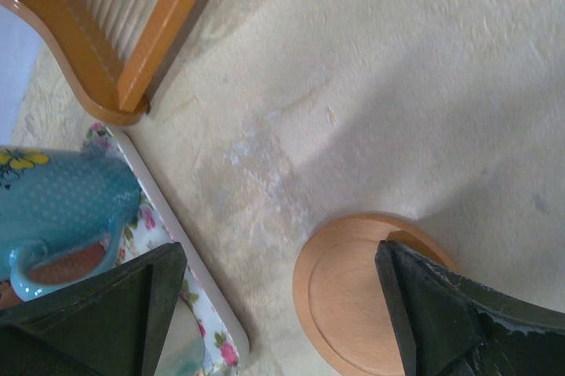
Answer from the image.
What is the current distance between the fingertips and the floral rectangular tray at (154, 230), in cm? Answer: 14.6 cm.
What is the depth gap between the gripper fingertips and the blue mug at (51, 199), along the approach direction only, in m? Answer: The blue mug at (51, 199) is 0.047 m ahead.
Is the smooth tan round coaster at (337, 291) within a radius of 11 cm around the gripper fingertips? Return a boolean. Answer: true
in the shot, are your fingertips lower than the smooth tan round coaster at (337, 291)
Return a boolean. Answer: False.
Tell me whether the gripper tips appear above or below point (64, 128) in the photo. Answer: In the photo, the gripper tips are below point (64, 128).
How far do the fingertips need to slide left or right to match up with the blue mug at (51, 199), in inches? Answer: 5.4 in left to line up with the blue mug at (51, 199).
